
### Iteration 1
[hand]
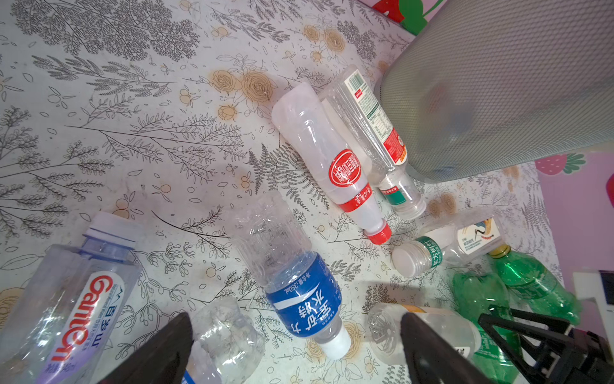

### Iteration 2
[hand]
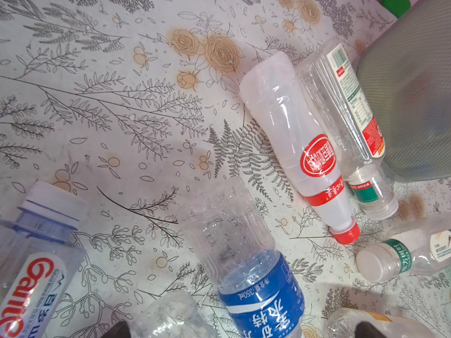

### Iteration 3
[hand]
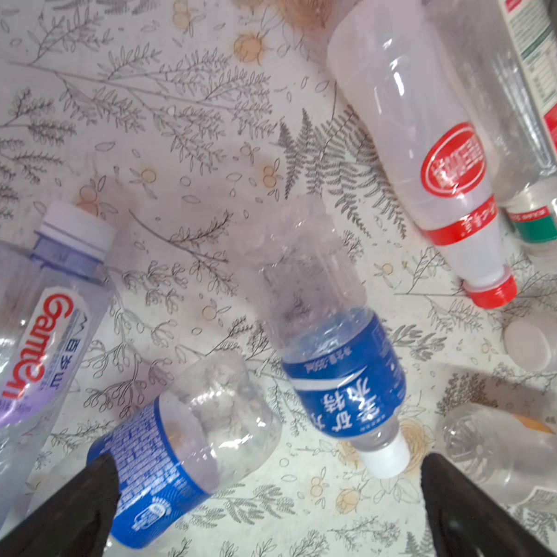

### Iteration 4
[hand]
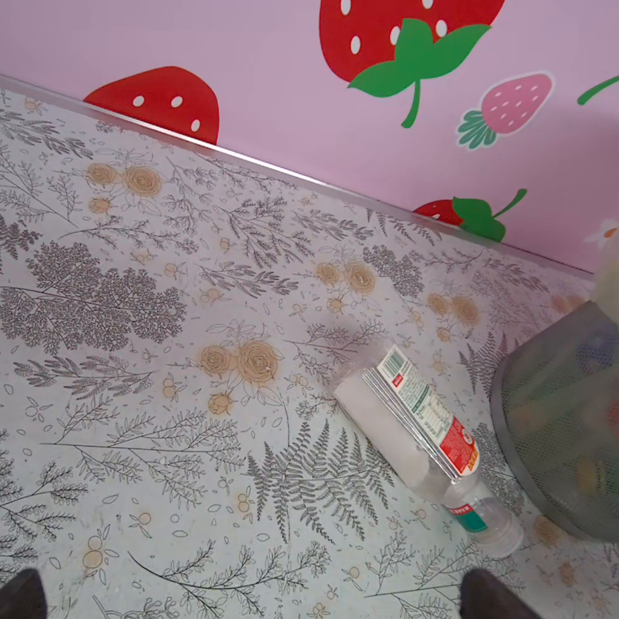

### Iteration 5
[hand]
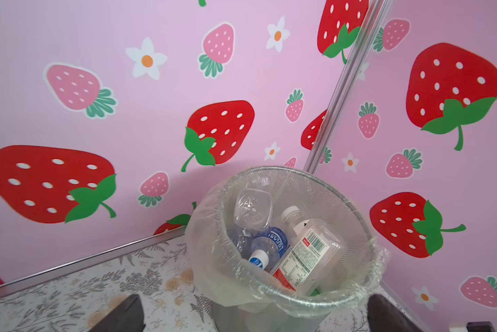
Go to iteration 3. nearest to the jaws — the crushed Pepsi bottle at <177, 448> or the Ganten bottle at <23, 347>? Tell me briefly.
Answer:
The closer one is the crushed Pepsi bottle.
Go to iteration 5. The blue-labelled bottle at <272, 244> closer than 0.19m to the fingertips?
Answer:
no
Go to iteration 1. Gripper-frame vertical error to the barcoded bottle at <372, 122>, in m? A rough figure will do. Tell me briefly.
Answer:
0.05m up in the wrist view.
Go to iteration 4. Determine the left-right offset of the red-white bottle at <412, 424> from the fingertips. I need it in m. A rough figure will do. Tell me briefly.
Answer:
0.13m to the right, more or less.
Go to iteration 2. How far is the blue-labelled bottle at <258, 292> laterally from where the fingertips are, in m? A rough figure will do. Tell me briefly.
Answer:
Around 0.01m to the right.
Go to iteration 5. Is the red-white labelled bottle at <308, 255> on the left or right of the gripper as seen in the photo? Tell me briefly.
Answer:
Right!
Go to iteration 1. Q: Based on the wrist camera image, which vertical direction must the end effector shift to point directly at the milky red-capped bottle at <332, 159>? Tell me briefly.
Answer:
It has to go up to point at the milky red-capped bottle at <332, 159>.
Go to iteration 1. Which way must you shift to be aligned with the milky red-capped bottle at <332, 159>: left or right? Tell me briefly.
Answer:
I'm going with right.
